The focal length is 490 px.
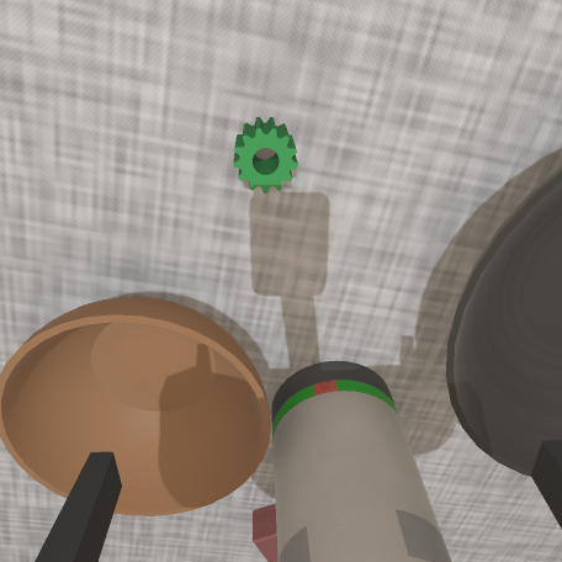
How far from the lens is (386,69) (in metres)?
0.183

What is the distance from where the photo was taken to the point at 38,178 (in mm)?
194

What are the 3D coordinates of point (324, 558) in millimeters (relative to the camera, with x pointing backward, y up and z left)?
(-157, -91, -14)

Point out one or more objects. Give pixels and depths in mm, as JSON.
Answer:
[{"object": "bowl", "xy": [136, 404], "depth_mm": 244}, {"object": "gear", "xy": [270, 166], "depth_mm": 184}, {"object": "bottle", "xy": [358, 523], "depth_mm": 163}]

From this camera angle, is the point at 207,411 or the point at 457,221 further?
the point at 207,411

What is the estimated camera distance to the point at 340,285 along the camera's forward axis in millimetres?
223

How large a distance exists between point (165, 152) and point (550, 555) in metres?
0.359

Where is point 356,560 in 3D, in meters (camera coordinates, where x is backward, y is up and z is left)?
(-0.152, -0.089, -0.024)

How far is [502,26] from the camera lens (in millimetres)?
178

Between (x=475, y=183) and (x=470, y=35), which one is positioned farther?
(x=475, y=183)

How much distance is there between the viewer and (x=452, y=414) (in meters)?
0.264

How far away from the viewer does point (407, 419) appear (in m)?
0.264

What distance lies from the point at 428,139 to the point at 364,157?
0.083 feet

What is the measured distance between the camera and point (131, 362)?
0.233 meters

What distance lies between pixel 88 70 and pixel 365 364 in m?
0.174

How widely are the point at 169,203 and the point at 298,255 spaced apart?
5.9 centimetres

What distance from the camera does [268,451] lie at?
0.889 ft
